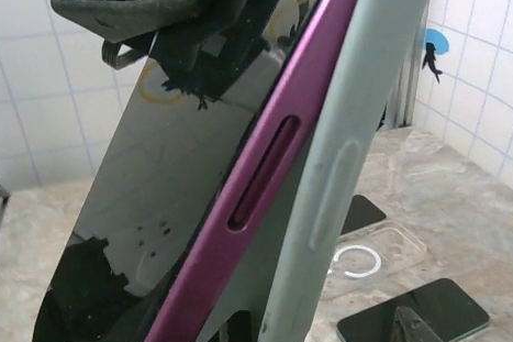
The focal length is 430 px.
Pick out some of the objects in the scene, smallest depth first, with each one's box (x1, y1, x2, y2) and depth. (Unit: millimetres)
- clear phone case: [321, 220, 426, 300], 518 mm
- black smartphone: [341, 195, 387, 235], 578 mm

